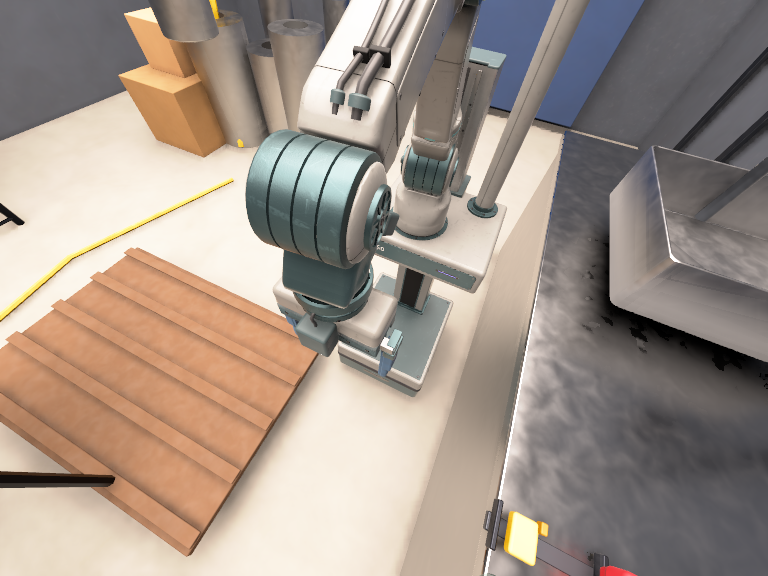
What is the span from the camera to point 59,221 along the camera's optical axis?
1967 millimetres

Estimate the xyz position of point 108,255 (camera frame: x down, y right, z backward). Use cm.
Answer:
(-20.8, -176.7, -183.3)

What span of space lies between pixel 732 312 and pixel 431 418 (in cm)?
111.3

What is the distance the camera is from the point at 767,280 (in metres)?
0.82

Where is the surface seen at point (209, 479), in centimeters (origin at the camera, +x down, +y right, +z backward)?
(72.9, -66.4, -108.8)

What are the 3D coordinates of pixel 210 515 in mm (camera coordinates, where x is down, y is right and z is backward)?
(819, -625, -1029)

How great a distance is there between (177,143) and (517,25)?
127.69 inches

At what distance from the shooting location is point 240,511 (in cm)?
116.0

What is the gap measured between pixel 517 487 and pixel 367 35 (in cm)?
70.9

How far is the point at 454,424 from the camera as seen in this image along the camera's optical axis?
3.985 ft

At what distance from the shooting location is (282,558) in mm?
1090

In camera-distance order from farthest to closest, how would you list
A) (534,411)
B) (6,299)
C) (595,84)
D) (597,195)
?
(595,84)
(6,299)
(597,195)
(534,411)

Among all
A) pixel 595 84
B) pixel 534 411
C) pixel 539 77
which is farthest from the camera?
pixel 595 84

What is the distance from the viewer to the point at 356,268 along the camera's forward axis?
0.20 meters

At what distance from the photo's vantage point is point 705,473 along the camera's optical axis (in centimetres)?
58.6

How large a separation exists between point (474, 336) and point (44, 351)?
208.0cm

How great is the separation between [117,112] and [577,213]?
4.03 m

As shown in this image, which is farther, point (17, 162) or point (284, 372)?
point (17, 162)

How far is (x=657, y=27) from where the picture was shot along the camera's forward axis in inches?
96.06

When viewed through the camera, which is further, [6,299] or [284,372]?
[6,299]

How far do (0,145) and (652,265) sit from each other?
4.35 m

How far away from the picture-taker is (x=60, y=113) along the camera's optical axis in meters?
2.69

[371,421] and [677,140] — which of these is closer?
[371,421]
